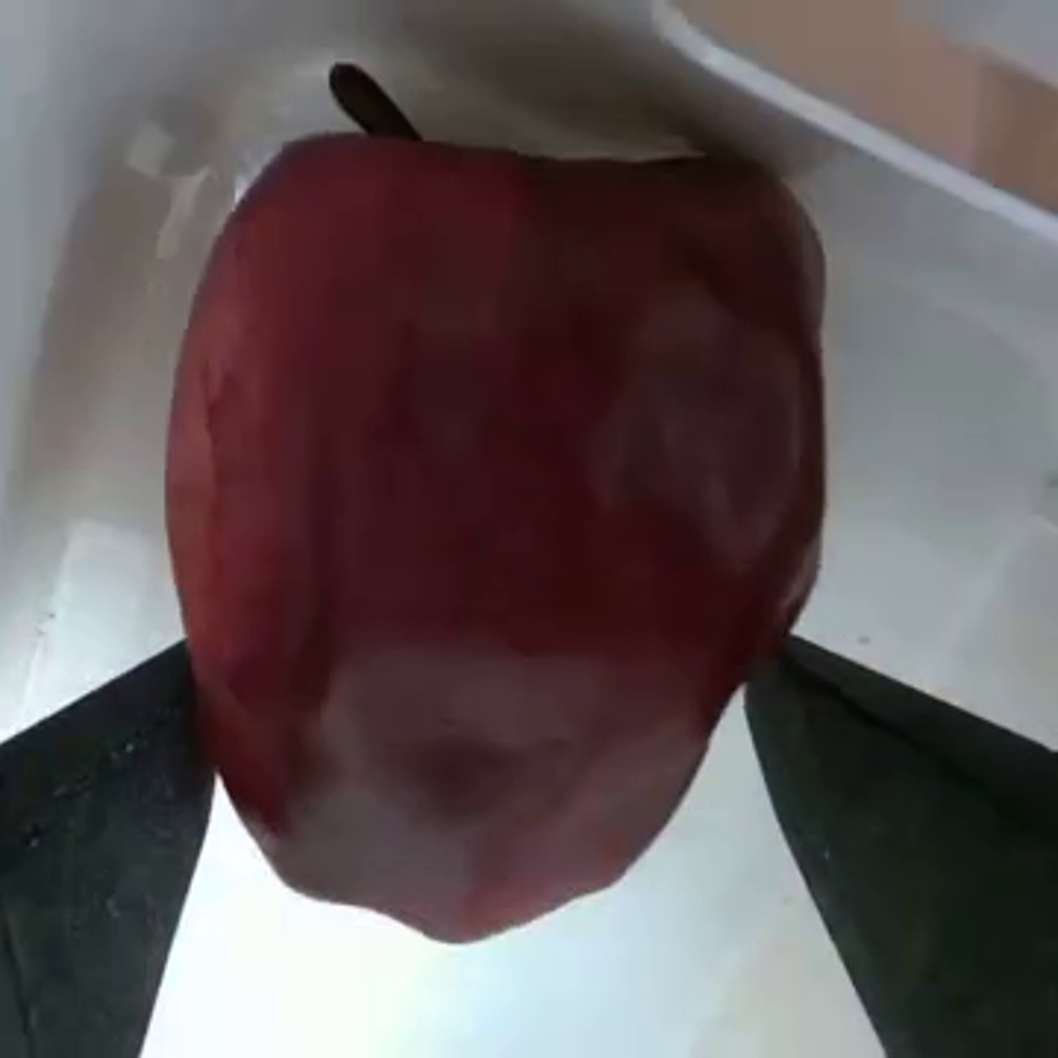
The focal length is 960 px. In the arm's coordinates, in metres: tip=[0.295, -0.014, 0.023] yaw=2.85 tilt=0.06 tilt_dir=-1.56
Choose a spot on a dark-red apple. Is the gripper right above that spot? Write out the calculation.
Dark-red apple: at (495, 530)
Spot straight below the gripper: (506, 686)
Error right in the image ≈ -0.003 m
Error up in the image ≈ 0.024 m
Image right, in the arm's axes = (cos(yaw), sin(yaw)) = (cos(2.85), sin(2.85)) = (-0.958, 0.287)
Image up, in the arm's axes = (-sin(yaw), cos(yaw)) = (-0.287, -0.958)
Move = error right × image right + error up × image up = -0.003 × (-0.958, 0.287) + 0.024 × (-0.287, -0.958) = (-0.004, -0.024) m
Target = tip + move = (0.295, -0.014) + (-0.004, -0.024) = (0.291, -0.038) m
Length of the move = √((-0.004)² + (-0.024)²) = 0.024 m
Lined up (within 0.02 m)? 0.024 ≥ 0.02, so no
